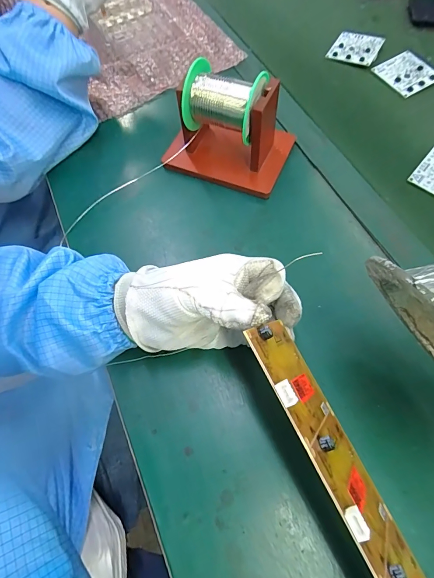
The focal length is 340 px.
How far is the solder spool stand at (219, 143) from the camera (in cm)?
37.6
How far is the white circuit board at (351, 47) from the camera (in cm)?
51.0
